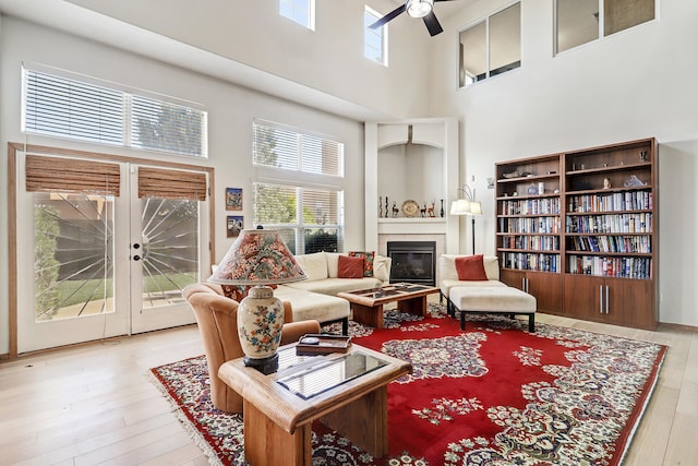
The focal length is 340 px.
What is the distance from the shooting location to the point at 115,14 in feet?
11.2

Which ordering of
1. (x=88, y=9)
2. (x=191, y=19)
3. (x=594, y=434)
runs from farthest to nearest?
(x=191, y=19) → (x=88, y=9) → (x=594, y=434)

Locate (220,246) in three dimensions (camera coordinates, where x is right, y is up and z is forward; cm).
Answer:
(-181, -18, 484)

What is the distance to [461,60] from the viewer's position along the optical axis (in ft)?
22.2

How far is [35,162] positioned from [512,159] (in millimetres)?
6273

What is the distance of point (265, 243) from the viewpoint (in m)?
1.76

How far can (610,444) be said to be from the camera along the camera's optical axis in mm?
1930

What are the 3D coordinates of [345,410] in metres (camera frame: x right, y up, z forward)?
(-0.02, -1.04, 2.01)

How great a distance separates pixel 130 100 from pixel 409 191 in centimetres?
519

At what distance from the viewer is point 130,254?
4.11 metres

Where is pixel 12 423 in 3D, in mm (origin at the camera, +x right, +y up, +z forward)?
(-2155, -1223, 2199)

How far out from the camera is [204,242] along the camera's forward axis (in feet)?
15.4

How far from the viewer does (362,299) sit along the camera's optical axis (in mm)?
4117

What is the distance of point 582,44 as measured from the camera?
202 inches

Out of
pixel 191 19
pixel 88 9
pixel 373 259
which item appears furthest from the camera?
pixel 373 259

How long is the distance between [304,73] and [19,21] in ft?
10.2

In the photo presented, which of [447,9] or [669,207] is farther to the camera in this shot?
[447,9]

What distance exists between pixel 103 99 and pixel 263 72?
1.91 metres

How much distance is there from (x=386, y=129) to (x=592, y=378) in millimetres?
5320

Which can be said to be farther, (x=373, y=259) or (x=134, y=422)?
(x=373, y=259)

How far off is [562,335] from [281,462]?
144 inches

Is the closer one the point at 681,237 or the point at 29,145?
the point at 29,145

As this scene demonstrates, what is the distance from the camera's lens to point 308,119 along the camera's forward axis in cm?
596
